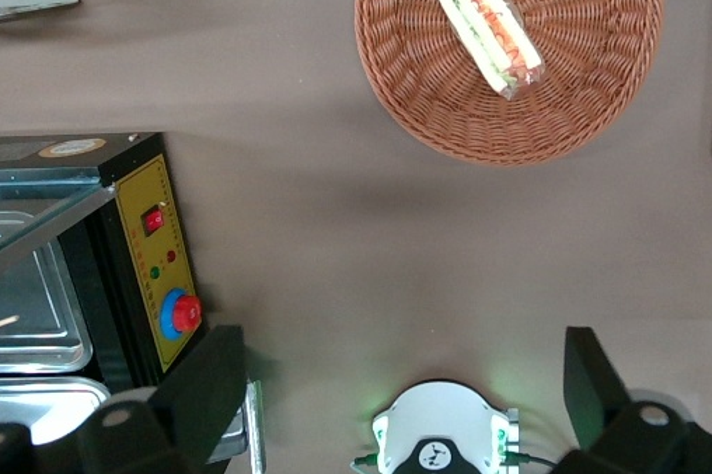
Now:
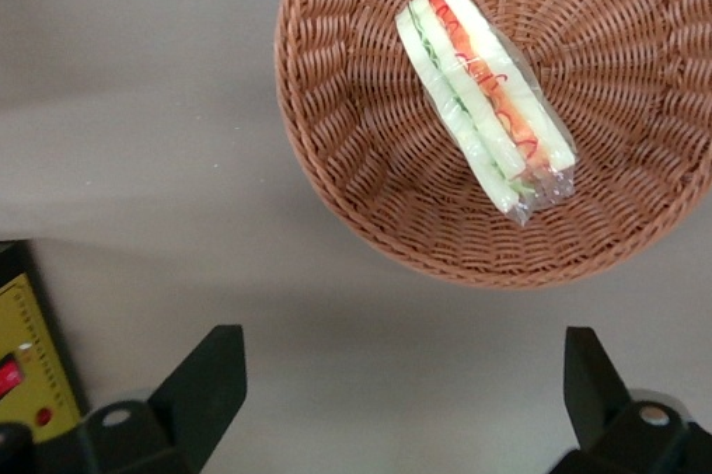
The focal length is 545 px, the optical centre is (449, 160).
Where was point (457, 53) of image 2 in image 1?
[472, 0]
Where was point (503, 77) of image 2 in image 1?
[500, 14]
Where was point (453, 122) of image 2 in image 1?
[468, 41]
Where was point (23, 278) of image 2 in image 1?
[161, 157]
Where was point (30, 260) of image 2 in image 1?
[164, 146]
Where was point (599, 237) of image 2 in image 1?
[561, 132]
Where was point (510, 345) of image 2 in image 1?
[500, 221]
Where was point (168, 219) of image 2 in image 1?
[264, 119]
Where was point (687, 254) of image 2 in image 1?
[625, 155]
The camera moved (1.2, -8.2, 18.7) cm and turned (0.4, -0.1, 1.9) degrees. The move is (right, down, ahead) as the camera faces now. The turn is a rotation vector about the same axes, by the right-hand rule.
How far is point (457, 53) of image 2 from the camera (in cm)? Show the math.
Match in image 1: (472, 0)
Lens distortion: small
Without the rotation = (472, 0) rotated by (-0.4, 0.1, -1.9) degrees = (468, 3)
Disparity in y = 3 − 53 = -50 px
Pixels from centre = 3 − 160 = -157 px
Depth = (focal length × move down − pixels from centre × move ahead) ÷ disparity = (545 × (-8.2) − (-157) × 18.7) ÷ (-50) = (-4469 − (-2935.9)) ÷ (-50) = -1533.1 ÷ (-50) = 30.7 cm
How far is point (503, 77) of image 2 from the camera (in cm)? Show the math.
Match in image 1: (500, 14)
Lens distortion: small
Without the rotation = (500, 14) rotated by (-0.4, 0.1, -1.9) degrees = (496, 16)
Disparity in y = 16 − 77 = -61 px
Pixels from centre = 16 − 160 = -144 px
Depth = (focal length × move down − pixels from centre × move ahead) ÷ disparity = (545 × (-8.2) − (-144) × 18.7) ÷ (-61) = (-4469 − (-2692.8)) ÷ (-61) = -1776.2 ÷ (-61) = 29.1 cm
